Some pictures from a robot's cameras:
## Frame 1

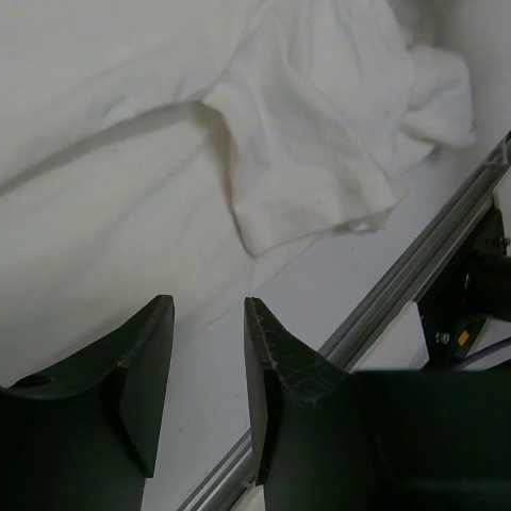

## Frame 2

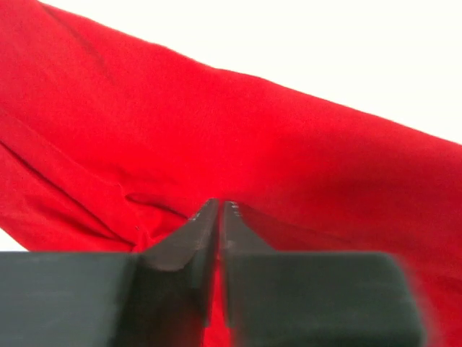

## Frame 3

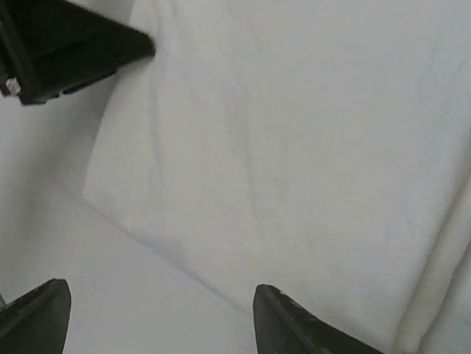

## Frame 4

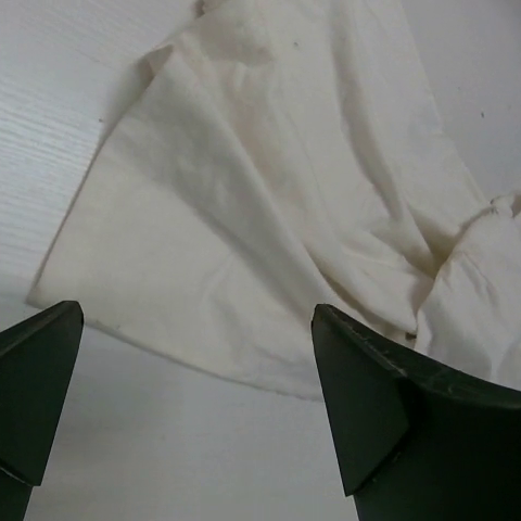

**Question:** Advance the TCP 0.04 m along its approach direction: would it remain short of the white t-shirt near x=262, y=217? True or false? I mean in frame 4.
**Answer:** True.

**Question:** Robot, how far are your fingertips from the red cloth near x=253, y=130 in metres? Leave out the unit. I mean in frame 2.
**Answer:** 0.046

